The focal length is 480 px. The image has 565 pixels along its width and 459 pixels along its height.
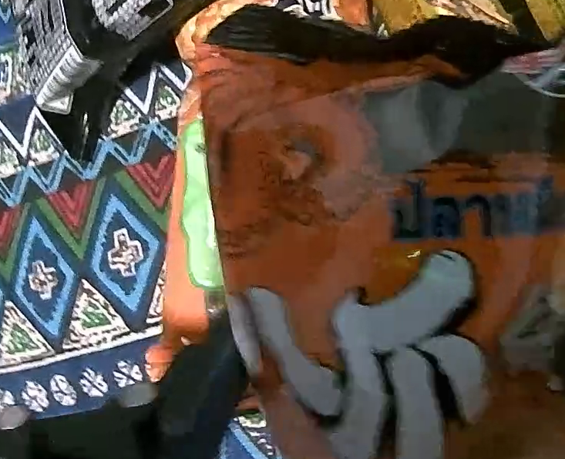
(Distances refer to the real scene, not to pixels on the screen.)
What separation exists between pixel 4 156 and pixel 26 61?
0.04 meters

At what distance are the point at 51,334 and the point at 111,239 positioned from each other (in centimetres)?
4.2

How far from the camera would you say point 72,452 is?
0.07 m

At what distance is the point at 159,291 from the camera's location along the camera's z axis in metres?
0.15

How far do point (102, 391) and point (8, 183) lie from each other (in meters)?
0.08

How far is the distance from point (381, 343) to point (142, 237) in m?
0.10

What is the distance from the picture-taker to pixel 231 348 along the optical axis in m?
0.09

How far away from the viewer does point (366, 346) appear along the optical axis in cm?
7.9

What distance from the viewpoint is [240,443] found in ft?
0.47

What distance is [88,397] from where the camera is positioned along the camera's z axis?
0.15 metres

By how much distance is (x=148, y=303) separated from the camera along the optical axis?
150 millimetres

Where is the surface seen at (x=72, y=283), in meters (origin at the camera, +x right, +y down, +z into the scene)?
(-0.074, 0.020, 0.153)

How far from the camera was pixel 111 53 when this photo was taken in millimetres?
143

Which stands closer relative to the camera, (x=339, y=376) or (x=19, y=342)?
(x=339, y=376)

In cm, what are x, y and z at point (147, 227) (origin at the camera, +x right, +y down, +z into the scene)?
(-4.5, 0.0, 15.3)

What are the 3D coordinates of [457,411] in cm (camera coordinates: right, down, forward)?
(3.1, 3.5, 8.0)

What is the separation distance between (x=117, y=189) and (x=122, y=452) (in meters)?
0.10

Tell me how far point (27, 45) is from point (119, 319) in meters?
0.11

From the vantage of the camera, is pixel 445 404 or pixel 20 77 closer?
pixel 445 404

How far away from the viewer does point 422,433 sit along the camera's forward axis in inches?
3.21
